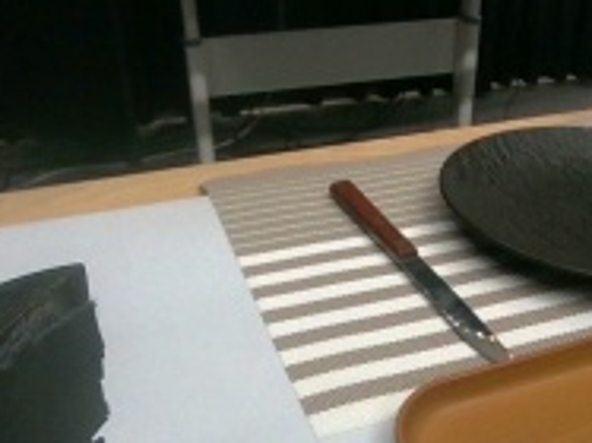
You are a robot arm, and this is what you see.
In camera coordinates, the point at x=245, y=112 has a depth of 238 centimeters.
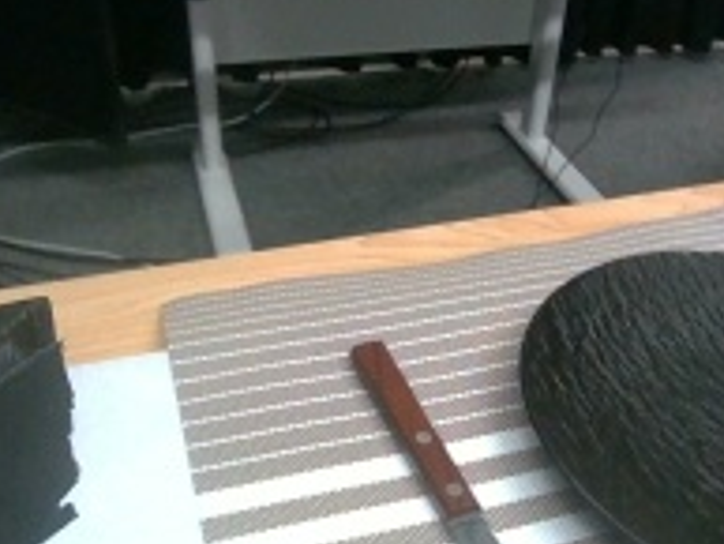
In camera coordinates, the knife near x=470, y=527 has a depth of 28 centimeters.
